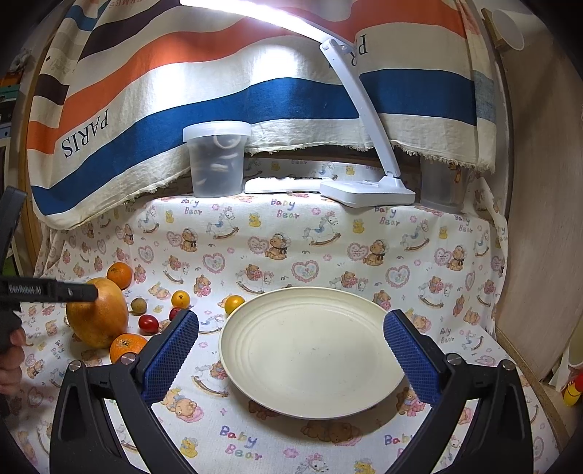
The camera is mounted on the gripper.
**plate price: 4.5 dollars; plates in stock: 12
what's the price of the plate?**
the plate costs 4.5 dollars.

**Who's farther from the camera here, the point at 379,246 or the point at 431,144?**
the point at 379,246

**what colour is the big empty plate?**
it's cream.

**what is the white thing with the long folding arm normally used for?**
lighting up a desk or table

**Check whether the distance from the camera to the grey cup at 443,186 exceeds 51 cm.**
no

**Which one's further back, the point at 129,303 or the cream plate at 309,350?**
the point at 129,303

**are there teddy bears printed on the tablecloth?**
yes, the tablecloth has teddy bears on it.

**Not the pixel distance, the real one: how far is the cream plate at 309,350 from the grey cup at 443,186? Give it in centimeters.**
28.1 cm

